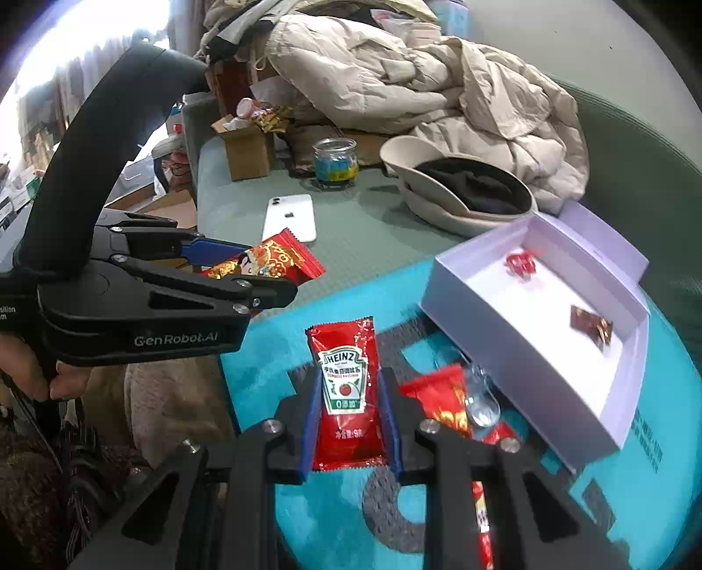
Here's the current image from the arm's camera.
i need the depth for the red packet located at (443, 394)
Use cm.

16.3 cm

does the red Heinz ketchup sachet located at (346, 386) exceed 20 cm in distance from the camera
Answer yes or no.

no

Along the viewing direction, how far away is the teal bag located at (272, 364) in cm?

21.3 cm

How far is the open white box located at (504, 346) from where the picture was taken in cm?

17.4 cm

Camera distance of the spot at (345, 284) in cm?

28.0 cm

